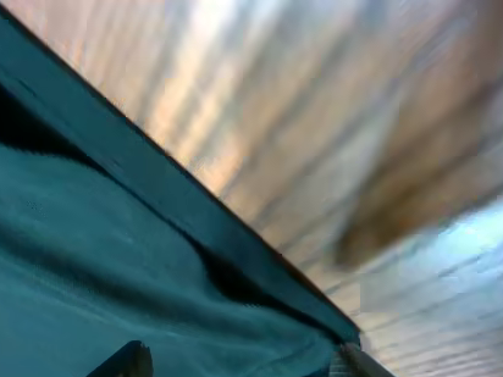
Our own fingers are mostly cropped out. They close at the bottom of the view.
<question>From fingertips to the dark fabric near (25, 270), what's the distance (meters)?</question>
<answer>Around 0.115 metres.</answer>
